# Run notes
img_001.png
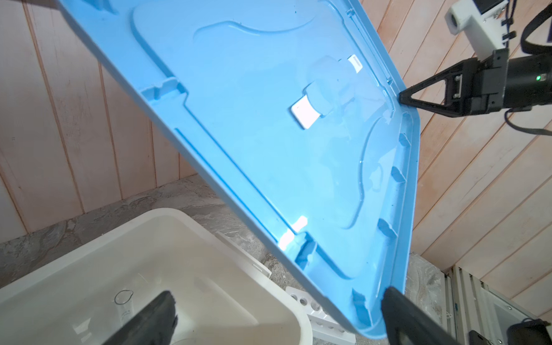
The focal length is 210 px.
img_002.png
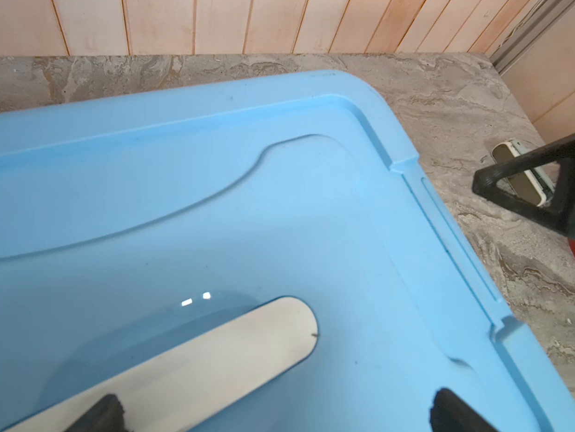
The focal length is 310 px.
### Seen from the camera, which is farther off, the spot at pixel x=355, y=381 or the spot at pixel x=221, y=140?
the spot at pixel x=221, y=140

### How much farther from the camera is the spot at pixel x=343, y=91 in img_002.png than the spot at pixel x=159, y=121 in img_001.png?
4.1 inches

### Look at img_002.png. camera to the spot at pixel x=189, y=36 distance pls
15.6 inches

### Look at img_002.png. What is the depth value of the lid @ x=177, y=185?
5.4 inches

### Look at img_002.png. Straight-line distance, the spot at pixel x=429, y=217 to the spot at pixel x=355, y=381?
3.8 inches

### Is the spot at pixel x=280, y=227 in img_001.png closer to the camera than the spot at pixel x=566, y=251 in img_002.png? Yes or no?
yes

